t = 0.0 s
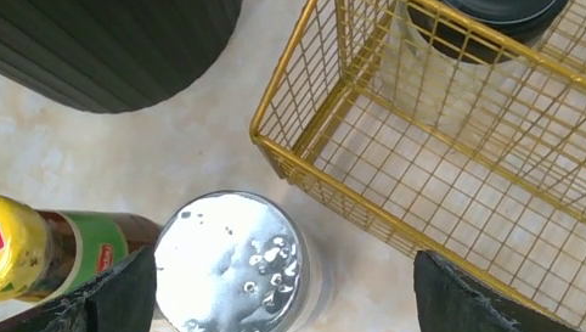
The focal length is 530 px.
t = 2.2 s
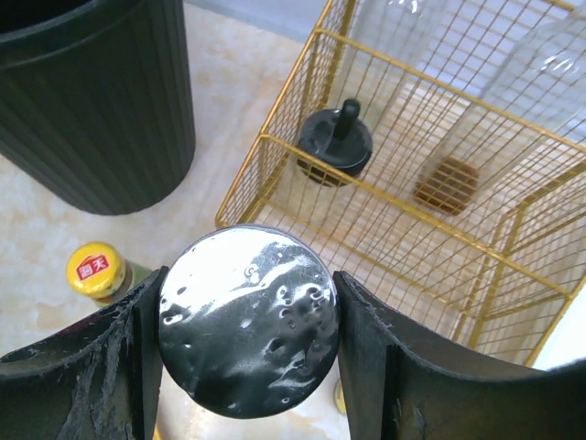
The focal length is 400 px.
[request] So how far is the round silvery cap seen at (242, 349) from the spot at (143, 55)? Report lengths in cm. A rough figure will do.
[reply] The distance separating the round silvery cap seen at (242, 349) and the spot at (143, 55) is roughly 22cm.
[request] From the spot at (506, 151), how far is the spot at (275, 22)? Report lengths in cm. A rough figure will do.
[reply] The Euclidean distance from the spot at (506, 151) to the spot at (275, 22) measures 40cm.
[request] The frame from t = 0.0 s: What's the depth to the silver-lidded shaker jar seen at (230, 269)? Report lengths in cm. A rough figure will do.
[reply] From the lens, the silver-lidded shaker jar seen at (230, 269) is about 18cm away.
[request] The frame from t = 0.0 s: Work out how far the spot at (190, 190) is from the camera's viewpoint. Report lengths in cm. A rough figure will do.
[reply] The depth at the spot at (190, 190) is 35cm.
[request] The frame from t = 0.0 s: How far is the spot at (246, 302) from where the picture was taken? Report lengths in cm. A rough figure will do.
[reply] Relative to the camera, the spot at (246, 302) sits at a depth of 18cm.
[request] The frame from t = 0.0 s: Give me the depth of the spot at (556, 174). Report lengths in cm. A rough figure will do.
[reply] From where the picture was taken, the spot at (556, 174) is about 32cm away.
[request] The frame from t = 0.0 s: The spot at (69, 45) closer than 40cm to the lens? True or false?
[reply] True
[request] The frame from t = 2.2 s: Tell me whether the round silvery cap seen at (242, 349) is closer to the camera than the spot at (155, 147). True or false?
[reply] True
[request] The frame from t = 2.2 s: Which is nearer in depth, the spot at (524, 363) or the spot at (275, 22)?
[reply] From the camera's viewpoint, the closer of the spot at (524, 363) and the spot at (275, 22) is the spot at (524, 363).
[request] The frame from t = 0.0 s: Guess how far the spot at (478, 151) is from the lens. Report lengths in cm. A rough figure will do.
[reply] The spot at (478, 151) has a depth from the camera of 33cm.
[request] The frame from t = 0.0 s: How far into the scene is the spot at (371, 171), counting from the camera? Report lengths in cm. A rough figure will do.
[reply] The z-distance from the camera to the spot at (371, 171) is 34cm.
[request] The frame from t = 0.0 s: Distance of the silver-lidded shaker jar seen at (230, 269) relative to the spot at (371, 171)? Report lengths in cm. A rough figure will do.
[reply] As the crow flies, the spot at (371, 171) to the silver-lidded shaker jar seen at (230, 269) is 17cm.
